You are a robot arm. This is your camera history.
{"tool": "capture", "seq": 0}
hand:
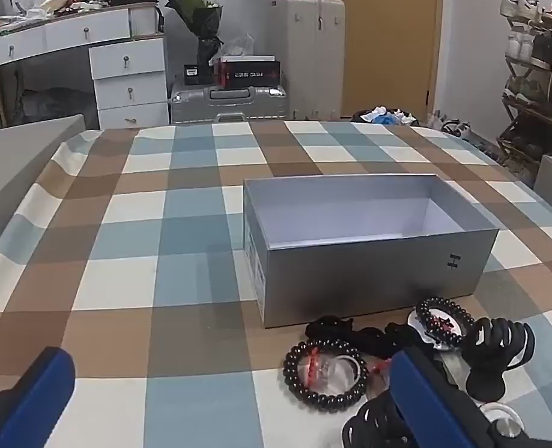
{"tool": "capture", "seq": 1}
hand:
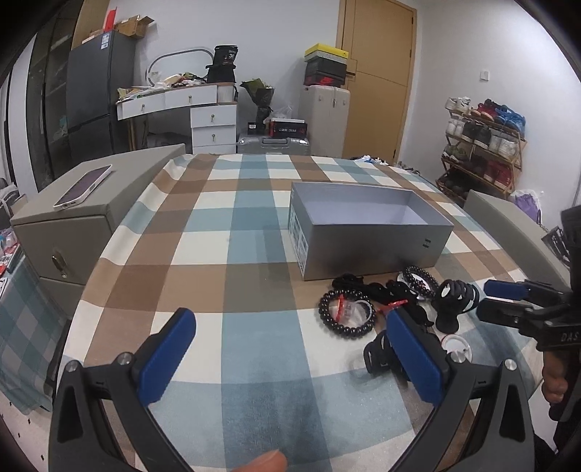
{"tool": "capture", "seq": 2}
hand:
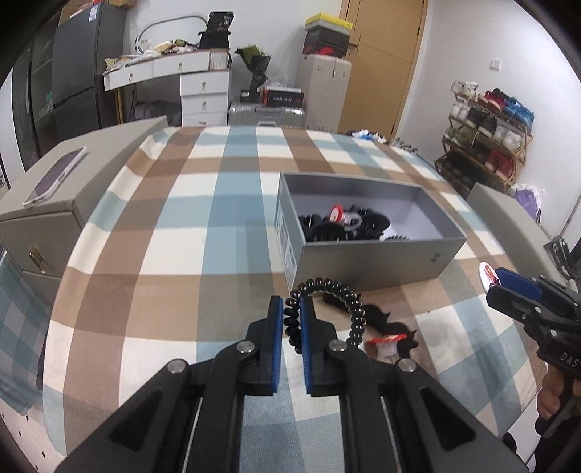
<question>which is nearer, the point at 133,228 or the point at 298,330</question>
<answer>the point at 298,330</answer>
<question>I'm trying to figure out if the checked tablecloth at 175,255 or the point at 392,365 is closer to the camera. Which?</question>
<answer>the point at 392,365</answer>
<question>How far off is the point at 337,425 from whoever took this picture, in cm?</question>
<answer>11.5 cm</answer>
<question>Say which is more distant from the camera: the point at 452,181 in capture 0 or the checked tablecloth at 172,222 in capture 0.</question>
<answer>the point at 452,181 in capture 0</answer>
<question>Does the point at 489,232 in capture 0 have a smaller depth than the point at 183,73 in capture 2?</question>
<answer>yep</answer>
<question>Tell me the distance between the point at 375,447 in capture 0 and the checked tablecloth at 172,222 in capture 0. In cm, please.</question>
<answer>27.7 cm</answer>
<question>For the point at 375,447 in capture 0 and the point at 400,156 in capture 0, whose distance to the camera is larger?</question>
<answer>the point at 400,156 in capture 0</answer>
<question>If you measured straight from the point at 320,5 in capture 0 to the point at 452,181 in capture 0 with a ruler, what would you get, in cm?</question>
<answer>134.6 cm</answer>
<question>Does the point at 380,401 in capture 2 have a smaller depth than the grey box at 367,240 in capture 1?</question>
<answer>yep</answer>
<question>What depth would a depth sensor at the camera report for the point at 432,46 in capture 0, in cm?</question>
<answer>216.3 cm</answer>
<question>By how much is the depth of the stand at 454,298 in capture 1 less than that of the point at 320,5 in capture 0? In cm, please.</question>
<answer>129.7 cm</answer>
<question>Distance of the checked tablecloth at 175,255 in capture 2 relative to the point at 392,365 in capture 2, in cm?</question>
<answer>20.2 cm</answer>
